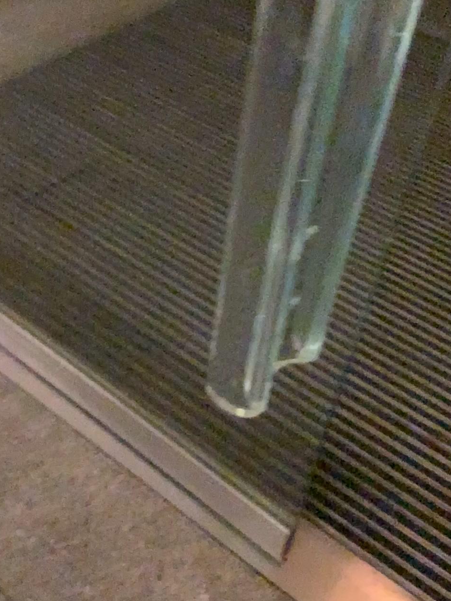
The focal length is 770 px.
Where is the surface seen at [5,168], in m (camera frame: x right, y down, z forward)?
(-0.60, -0.36, 2.08)

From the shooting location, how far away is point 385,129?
2.45 meters

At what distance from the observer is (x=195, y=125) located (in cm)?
233

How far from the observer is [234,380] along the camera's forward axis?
164 cm

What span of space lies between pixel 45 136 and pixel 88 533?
128 cm

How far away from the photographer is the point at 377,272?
6.38 ft

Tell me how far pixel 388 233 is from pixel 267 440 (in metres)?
0.78

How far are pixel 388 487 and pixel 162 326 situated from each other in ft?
1.94

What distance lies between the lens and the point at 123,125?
229cm

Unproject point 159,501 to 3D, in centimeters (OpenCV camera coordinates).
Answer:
(-12, 37, 139)

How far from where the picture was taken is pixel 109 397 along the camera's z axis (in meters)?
1.52

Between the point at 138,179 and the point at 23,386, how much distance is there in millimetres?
774

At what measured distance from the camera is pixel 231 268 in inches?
74.5

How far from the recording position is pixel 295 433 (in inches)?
61.2

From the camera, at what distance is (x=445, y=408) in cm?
163

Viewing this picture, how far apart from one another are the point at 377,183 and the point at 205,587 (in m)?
1.34

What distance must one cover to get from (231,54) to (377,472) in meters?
1.70

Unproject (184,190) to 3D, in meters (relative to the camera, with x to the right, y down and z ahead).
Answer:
(-0.11, -0.30, 2.09)
